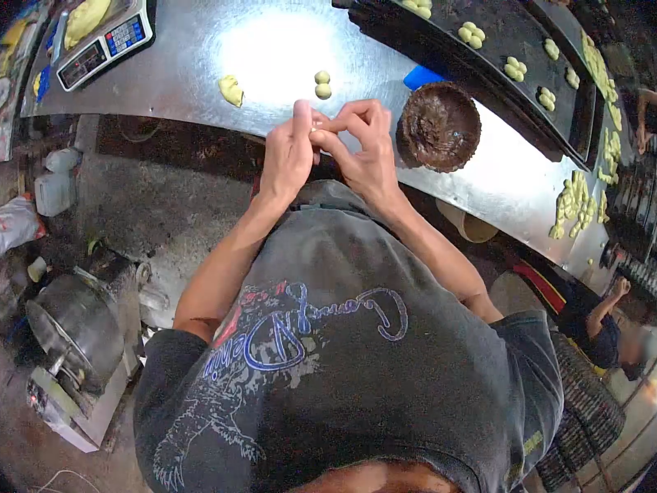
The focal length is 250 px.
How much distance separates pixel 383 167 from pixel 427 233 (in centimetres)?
11.9

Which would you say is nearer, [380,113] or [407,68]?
[380,113]

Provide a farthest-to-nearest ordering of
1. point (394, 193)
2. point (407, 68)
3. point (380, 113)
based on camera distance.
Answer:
point (407, 68) → point (394, 193) → point (380, 113)

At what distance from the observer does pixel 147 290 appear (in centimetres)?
140.5

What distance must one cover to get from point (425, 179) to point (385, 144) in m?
0.360

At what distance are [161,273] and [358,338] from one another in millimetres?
1688

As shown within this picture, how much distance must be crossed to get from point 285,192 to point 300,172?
31 mm

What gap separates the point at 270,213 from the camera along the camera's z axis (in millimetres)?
305

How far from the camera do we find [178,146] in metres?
1.122

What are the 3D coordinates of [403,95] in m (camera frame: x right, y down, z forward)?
(0.171, -0.347, 0.487)

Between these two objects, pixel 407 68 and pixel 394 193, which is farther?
pixel 407 68

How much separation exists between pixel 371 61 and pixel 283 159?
0.394m

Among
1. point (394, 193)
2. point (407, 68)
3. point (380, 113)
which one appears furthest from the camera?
point (407, 68)

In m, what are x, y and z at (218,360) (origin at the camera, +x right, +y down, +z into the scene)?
(-0.088, 0.091, 0.173)

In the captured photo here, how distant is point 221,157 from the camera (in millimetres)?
1244

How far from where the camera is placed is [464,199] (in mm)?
616

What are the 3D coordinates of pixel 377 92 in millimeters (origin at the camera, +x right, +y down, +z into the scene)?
(110, -345, 485)

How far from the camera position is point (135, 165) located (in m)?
1.085

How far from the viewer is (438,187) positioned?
0.597 m

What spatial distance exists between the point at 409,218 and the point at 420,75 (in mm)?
404

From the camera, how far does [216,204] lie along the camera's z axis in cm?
136.7

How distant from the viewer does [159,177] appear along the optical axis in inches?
46.00
